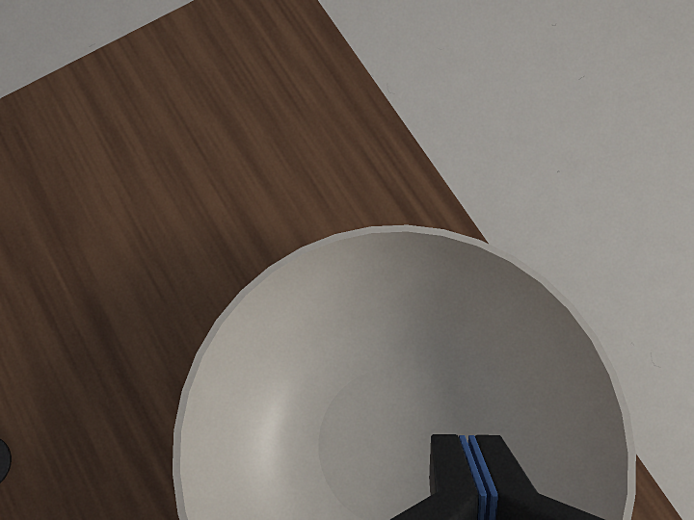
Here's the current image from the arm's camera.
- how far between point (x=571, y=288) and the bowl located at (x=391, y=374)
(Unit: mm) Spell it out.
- One hundred millimetres
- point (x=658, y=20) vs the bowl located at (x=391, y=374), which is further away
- Point (x=658, y=20)
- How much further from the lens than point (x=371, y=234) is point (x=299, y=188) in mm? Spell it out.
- Sixty-seven millimetres
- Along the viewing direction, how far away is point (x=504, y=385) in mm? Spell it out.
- Three hundred eight millimetres
